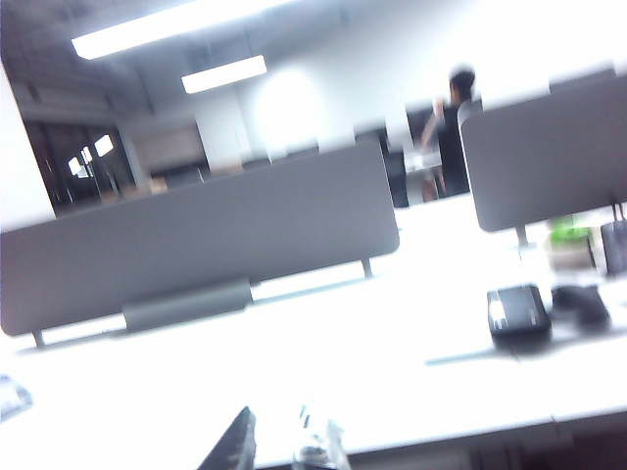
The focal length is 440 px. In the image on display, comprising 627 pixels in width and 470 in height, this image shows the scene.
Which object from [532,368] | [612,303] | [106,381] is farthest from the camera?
[106,381]

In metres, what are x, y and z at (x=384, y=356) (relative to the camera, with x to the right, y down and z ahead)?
(0.113, 0.213, 0.772)

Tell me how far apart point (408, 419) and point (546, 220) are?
0.913 m

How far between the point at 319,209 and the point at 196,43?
7.533 meters

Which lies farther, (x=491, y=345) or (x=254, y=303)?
(x=254, y=303)

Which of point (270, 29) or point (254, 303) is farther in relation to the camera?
point (270, 29)

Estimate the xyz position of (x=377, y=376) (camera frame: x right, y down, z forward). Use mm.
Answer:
(94, 229, 716)

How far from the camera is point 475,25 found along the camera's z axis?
6.986 meters

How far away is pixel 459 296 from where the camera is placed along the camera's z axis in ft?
3.092

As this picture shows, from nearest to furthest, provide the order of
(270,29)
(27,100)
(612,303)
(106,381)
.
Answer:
(612,303), (106,381), (27,100), (270,29)

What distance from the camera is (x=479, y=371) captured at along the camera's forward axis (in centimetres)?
65.8

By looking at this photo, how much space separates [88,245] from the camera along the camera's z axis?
4.521 feet

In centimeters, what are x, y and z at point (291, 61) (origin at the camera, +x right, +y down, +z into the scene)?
(-47.1, -294.4, 762.8)

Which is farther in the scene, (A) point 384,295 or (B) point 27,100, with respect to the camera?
(B) point 27,100

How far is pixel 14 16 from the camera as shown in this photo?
19.212 feet

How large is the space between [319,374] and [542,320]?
36.6cm

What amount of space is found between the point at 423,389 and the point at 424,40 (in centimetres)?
750.3

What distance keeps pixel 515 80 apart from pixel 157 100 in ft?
19.881

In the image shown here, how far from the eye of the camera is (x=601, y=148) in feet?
4.077

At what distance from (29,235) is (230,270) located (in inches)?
25.14

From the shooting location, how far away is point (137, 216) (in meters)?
1.335

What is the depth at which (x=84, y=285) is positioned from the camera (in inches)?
55.74

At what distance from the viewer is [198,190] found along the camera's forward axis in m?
1.282
